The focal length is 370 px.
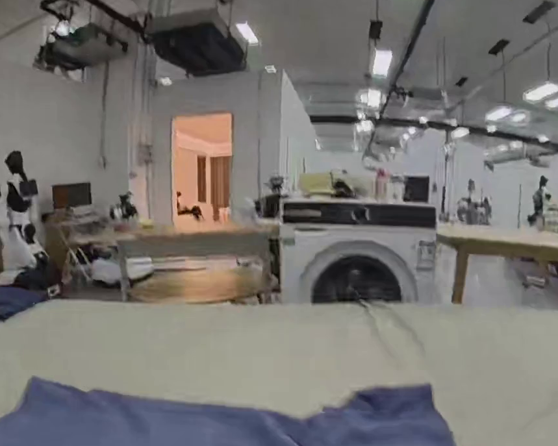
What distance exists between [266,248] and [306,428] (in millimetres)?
1283

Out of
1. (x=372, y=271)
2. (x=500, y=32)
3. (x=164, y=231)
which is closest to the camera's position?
(x=372, y=271)

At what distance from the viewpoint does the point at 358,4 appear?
7228mm

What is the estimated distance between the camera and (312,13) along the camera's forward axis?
7.796m

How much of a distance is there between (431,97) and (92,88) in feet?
22.567

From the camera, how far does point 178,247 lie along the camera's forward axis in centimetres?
160.3

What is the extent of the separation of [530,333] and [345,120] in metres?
8.111

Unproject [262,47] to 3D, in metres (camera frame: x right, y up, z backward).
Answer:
(-0.545, 4.266, -8.550)

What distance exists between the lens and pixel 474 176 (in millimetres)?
7314

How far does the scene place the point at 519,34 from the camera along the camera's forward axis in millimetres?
7082

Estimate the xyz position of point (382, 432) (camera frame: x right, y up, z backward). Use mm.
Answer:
(115, -236, -359)

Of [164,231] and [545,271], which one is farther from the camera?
[545,271]

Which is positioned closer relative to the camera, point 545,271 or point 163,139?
point 545,271

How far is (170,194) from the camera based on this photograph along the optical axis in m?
6.695

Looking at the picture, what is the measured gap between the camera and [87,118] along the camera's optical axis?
590.4cm

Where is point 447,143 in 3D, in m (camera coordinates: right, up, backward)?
(3.512, 1.900, -7.473)

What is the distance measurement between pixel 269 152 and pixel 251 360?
5995mm

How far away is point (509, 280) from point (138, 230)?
4.207 m

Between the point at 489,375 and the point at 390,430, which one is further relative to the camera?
the point at 489,375

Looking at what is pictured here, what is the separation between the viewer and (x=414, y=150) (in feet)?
25.053

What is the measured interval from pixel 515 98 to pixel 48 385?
31.398ft

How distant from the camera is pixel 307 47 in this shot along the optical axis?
8.391 m

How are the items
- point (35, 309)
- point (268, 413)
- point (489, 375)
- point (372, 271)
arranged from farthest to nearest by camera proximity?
point (372, 271) > point (35, 309) > point (489, 375) > point (268, 413)
